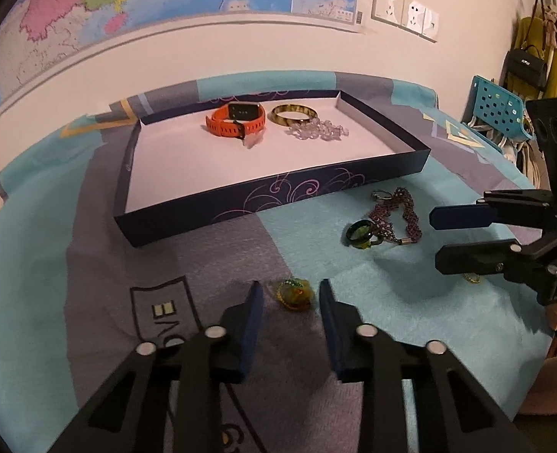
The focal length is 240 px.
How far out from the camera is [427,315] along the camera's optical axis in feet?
0.404

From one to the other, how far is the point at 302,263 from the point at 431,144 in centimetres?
29.8

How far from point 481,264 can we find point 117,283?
22.3cm

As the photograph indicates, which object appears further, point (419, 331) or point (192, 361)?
point (419, 331)

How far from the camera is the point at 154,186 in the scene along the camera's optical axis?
192mm

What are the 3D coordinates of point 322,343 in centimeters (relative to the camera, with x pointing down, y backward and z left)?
(6.4, -11.5, -2.4)

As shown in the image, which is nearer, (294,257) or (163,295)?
(163,295)

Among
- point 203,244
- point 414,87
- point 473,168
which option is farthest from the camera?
point 414,87

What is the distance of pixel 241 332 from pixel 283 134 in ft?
0.759

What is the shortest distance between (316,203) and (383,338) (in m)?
0.132

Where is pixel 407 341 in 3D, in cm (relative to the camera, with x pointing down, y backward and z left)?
(6.9, -11.3, -7.6)

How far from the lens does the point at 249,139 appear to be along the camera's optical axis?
0.240 metres

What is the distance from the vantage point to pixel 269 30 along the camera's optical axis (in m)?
0.285

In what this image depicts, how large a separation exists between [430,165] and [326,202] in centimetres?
17.4

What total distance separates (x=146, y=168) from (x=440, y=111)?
636 millimetres

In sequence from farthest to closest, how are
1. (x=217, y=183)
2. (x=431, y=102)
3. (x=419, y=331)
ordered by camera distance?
(x=431, y=102)
(x=217, y=183)
(x=419, y=331)

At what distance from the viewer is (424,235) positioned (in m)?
0.169

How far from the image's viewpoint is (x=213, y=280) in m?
0.138

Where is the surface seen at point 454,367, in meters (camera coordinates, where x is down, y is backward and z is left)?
(0.045, -0.049, -0.056)

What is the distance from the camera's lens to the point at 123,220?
5.11 inches

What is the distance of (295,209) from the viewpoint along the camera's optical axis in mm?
182

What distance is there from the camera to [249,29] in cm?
27.3
